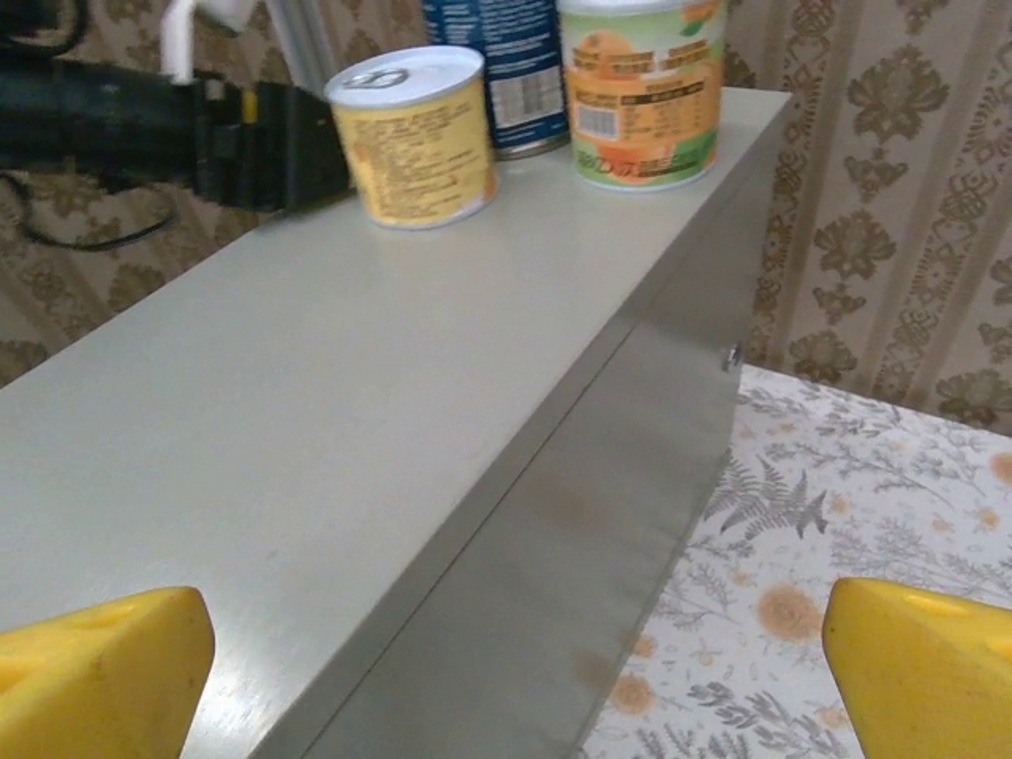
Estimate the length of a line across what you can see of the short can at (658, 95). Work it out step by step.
Actual size ≈ 7.0 cm
Edge pixels: (568, 95), (720, 95)
Size in the image = 720 − 568 = 152 px
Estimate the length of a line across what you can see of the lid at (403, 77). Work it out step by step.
Actual size ≈ 7.5 cm
Edge pixels: (327, 95), (482, 59)
Size in the image = √((482 − 327)² + (95 − 59)²) = 159 px
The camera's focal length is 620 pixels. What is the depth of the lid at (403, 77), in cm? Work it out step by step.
Distance from the camera = focal length × actual size ÷ size in the image = 620 × 7.5 ÷ 159 = 29.2 cm
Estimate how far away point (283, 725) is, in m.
0.14
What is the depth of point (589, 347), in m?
0.23
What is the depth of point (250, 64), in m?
0.71
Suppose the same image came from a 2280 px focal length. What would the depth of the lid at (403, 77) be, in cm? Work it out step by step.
Distance from the camera = focal length × actual size ÷ size in the image = 2280 × 7.5 ÷ 159 = 107.5 cm
